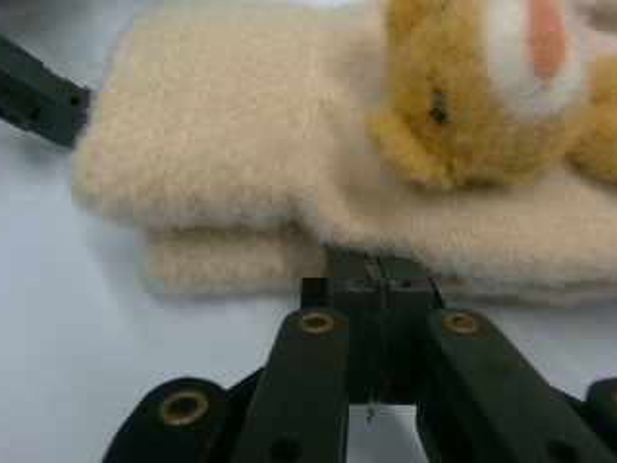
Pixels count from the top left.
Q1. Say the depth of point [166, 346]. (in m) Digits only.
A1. 0.113

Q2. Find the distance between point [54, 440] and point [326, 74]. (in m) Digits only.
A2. 0.109

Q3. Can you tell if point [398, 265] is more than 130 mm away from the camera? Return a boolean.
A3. False

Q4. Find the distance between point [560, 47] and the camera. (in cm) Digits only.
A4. 6.3

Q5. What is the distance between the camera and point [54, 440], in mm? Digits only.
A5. 102

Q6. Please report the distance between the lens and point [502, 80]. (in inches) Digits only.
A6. 2.6

